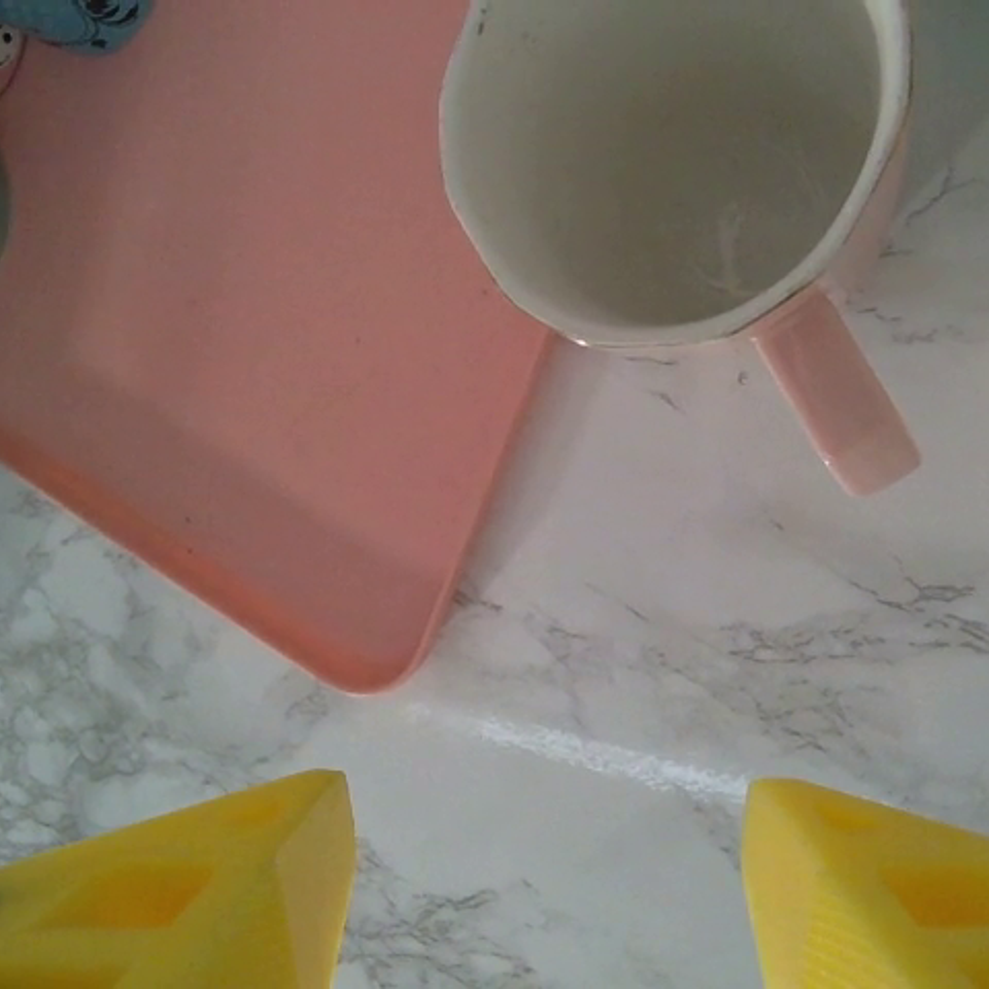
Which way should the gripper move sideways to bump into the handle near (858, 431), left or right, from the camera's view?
Right

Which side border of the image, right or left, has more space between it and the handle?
Left

